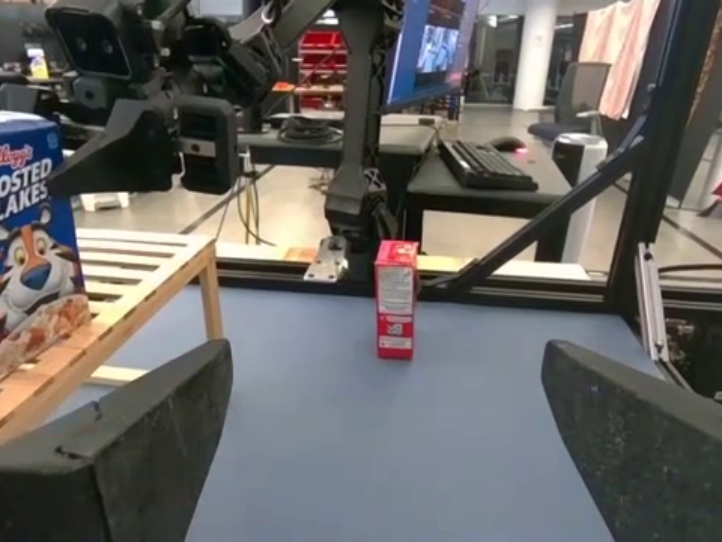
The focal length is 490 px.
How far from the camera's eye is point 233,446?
433mm

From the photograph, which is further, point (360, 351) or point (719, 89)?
point (719, 89)

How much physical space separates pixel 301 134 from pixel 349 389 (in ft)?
2.52

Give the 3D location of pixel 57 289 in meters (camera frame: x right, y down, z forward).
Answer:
(-0.172, 0.011, 0.269)

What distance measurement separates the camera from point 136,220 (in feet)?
11.62

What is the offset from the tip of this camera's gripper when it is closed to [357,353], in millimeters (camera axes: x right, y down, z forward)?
(-12, 76, 463)

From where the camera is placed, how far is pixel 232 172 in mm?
322

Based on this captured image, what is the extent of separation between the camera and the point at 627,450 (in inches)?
3.16

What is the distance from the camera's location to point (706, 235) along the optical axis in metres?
3.42

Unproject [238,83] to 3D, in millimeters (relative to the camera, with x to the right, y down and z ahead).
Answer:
(-107, -163, 422)

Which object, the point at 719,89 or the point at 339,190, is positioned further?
the point at 719,89

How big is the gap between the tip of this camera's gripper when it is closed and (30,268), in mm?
229

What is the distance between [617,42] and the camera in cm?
446.7

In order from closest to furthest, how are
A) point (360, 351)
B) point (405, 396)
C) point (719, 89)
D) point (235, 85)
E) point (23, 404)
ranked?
point (23, 404), point (235, 85), point (405, 396), point (360, 351), point (719, 89)

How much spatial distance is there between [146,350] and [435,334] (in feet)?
1.15

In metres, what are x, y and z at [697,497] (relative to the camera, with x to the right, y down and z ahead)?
(0.046, 0.031, 0.067)

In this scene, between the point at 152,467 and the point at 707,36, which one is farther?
the point at 707,36

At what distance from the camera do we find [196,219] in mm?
3543

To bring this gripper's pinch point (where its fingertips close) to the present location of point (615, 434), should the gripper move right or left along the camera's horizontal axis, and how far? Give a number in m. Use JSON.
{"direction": "right", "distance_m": 0.037}

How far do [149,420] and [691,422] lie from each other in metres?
0.08

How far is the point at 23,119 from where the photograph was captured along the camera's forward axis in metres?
0.24

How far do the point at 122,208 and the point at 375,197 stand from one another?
12.129 ft

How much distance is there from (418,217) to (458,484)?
2.430ft

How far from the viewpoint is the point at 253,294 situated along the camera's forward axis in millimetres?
706

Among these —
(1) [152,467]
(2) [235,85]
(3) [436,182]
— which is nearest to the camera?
(1) [152,467]

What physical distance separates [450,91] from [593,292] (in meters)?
0.80

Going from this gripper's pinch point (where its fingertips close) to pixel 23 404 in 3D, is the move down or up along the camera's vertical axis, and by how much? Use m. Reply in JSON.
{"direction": "down", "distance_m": 0.044}
